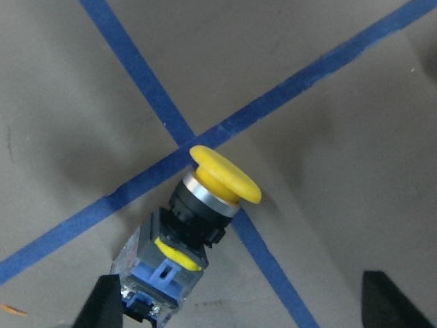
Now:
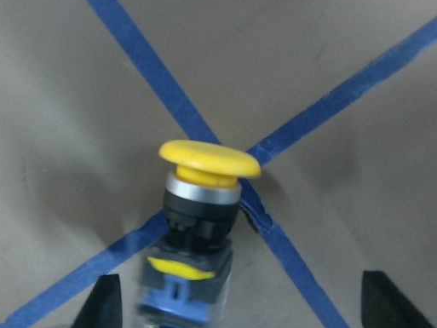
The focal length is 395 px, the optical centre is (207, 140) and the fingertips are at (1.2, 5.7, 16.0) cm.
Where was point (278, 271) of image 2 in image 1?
[234, 238]
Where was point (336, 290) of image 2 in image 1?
[287, 259]
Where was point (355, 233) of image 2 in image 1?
[305, 208]
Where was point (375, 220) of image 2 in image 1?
[323, 197]
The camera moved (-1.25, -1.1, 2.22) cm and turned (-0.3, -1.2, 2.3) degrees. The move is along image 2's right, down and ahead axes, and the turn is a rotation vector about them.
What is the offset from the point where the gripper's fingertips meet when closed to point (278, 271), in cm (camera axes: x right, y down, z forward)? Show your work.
Match in image 1: (234, 238)
Lens distortion: small
With the camera's turn undone = (234, 238) rotated by (0.3, 1.2, -2.3) degrees = (246, 235)
Parallax in y = 235 - 271 = -36 px
Pixels from centre = 235 - 140 = 95 px
Depth = (focal length · move down - pixels from centre · move ahead) / parallax = (395 · (-1.1) - 95 · 2.22) / (-36) = (-434.5 - 210.9) / (-36) = -645.4 / (-36) = 17.9 cm
Right of the camera = (x - centre x) · depth / focal length = (278 - 207) · 17.9 / 395 = 3.2 cm
Down from the camera = (y - centre y) · depth / focal length = (271 - 140) · 17.9 / 395 = 5.9 cm
Offset = (right, down, depth) - fingertips = (3.2, 5.9, 17.9) - (1.2, 5.7, 16.0) = (2.0, 0.2, 1.9) cm
Between the fingers? no
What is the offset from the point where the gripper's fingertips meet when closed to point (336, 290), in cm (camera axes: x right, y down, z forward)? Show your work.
Match in image 1: (287, 259)
Lens distortion: small
With the camera's turn undone = (287, 259) rotated by (0.3, 1.2, -2.3) degrees = (300, 254)
Parallax in x = 300 - 336 = -36 px
Pixels from centre = 300 - 207 = 93 px
Depth = (focal length · move right - pixels from centre · move ahead) / parallax = (395 · (-1.25) - 93 · 2.22) / (-36) = (-493.75 - 206.46) / (-36) = -700.21 / (-36) = 19.5 cm
Right of the camera = (x - centre x) · depth / focal length = (336 - 207) · 19.5 / 395 = 6.4 cm
Down from the camera = (y - centre y) · depth / focal length = (290 - 140) · 19.5 / 395 = 7.4 cm
Offset = (right, down, depth) - fingertips = (6.4, 7.4, 19.5) - (1.2, 5.7, 16.0) = (5.2, 1.7, 3.5) cm
Between the fingers? no
